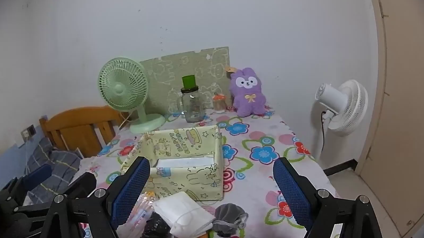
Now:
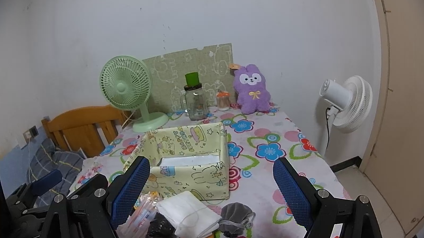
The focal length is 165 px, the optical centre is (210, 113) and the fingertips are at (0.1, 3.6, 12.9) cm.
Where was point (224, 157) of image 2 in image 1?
[218, 159]
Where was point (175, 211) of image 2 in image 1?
[170, 210]
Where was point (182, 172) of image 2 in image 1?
[177, 173]
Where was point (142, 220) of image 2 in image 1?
[138, 219]
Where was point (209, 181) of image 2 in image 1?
[204, 182]
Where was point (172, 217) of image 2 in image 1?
[168, 216]
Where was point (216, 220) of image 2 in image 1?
[210, 220]
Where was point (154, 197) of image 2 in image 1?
[151, 197]
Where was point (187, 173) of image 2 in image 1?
[182, 174]
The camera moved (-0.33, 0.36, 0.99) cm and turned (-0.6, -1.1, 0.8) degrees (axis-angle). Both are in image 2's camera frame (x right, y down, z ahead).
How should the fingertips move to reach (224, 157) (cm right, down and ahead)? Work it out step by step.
In image 1: (218, 159)
Lens distortion: small
Corrected for the turn = (218, 159) rotated by (0.6, 1.1, -0.8) degrees = (222, 157)
Shift in x = 222 - 224 = -2 px, too small to triangulate
Estimated depth ≈ 27.5 cm
Right of the camera ≈ 2.3 cm
Down from the camera ≈ 7.6 cm
Offset = (right, down, depth) - fingertips = (2.3, 7.6, 27.5) - (0.1, 3.6, 12.9) = (2.2, 4.0, 14.6) cm
Is that point where the fingertips would close? no
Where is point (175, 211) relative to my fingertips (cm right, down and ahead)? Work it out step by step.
In image 1: (170, 210)
Lens distortion: too large to triangulate
Estimated depth ≈ 21.1 cm
Right of the camera ≈ -5.4 cm
Down from the camera ≈ 14.6 cm
Offset = (right, down, depth) - fingertips = (-5.4, 14.6, 21.1) - (0.1, 3.6, 12.9) = (-5.5, 11.0, 8.2) cm
Is that point where the fingertips would close? no
